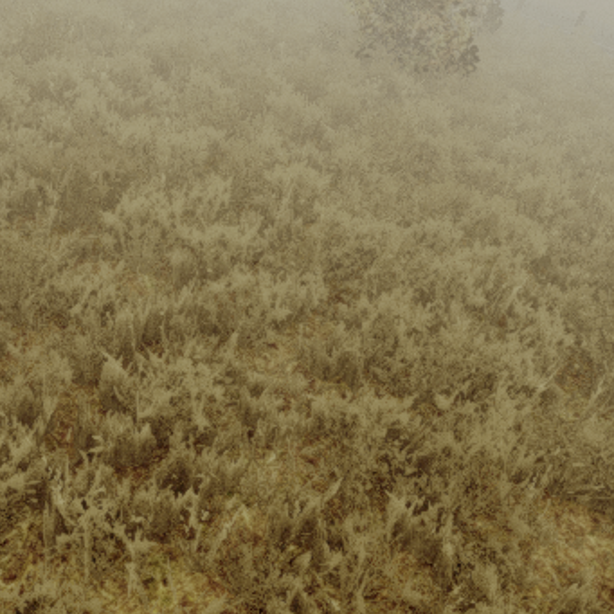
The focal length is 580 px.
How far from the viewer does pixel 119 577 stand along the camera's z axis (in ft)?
9.18

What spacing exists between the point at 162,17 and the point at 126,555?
337 inches

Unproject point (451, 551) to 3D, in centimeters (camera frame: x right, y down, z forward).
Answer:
(69, 115, 304)

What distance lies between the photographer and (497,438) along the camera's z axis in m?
3.37

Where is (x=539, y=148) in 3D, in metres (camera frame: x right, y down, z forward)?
(3.02, -2.09, 7.31)

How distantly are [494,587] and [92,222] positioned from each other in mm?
3848

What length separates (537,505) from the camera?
379 centimetres

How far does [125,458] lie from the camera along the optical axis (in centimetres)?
324

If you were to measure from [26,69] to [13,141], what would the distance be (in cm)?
167

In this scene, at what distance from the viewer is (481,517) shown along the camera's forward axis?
143 inches

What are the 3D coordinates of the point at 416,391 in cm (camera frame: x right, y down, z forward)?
(71, 52, 392)

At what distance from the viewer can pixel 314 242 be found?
14.8 feet

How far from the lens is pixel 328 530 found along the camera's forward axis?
10.4 ft

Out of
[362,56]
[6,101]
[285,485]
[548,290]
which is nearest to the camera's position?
[285,485]

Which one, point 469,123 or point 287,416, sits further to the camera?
point 469,123

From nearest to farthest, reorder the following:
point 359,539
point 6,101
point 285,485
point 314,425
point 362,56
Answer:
point 359,539
point 285,485
point 314,425
point 6,101
point 362,56

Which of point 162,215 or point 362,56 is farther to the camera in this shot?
point 362,56

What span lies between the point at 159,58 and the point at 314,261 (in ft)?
16.3

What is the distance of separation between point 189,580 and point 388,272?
2.64 metres

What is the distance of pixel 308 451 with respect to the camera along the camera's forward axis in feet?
11.9

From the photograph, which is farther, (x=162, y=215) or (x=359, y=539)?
(x=162, y=215)

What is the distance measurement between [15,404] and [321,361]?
1880mm

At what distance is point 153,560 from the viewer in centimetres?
297
